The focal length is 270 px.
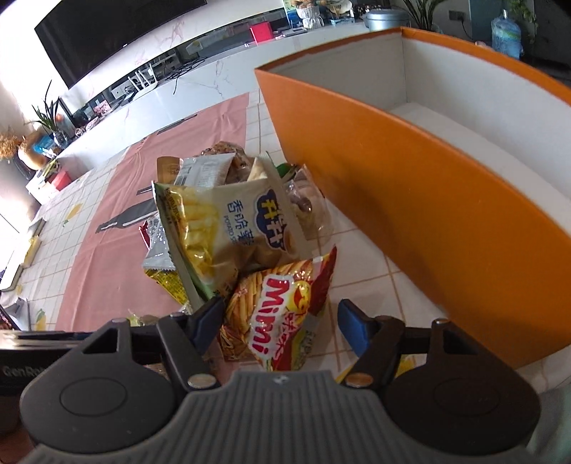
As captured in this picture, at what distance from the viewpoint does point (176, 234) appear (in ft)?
0.55

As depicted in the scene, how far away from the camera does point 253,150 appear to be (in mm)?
336

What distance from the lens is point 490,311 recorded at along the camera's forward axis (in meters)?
0.11

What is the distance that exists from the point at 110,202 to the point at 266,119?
0.979 ft

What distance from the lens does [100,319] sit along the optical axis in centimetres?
24.1

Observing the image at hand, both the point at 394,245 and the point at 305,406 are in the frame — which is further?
the point at 394,245

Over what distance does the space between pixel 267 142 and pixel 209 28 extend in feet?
5.47

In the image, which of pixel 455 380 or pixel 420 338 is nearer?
pixel 455 380

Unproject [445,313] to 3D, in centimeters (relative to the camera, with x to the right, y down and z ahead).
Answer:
(11.6, 5.2, 15.9)

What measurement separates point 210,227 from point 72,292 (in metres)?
0.29

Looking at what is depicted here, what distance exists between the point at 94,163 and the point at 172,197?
216.1cm

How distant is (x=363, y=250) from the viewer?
0.21 meters

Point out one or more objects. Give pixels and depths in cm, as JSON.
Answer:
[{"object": "chips bag", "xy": [236, 228], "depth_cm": 15.8}, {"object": "open orange box", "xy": [410, 214], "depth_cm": 14.1}]

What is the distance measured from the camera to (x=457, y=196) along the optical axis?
3.87 inches

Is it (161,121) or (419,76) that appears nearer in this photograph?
(419,76)

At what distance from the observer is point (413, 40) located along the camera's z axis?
0.23 m

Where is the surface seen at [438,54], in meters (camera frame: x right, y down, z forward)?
(0.184, -0.218, 0.217)

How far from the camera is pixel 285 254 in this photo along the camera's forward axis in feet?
0.57
